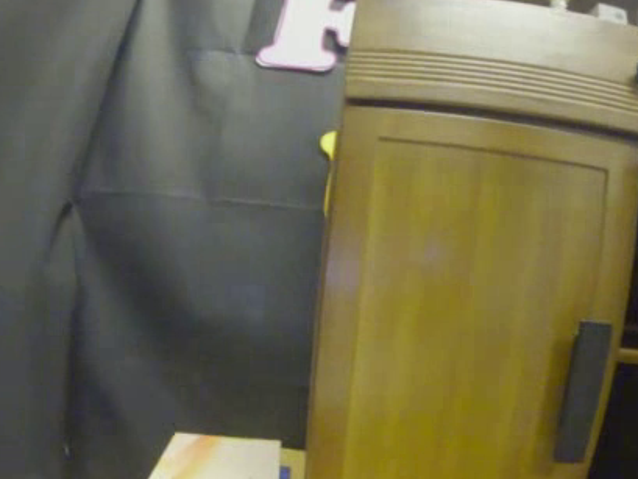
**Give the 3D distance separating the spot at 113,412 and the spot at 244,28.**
110.1 centimeters.

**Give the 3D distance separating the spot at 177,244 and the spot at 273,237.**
22.1 centimeters.

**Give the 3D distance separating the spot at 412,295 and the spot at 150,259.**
82.2 centimeters.

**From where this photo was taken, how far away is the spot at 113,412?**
105.9 centimeters.

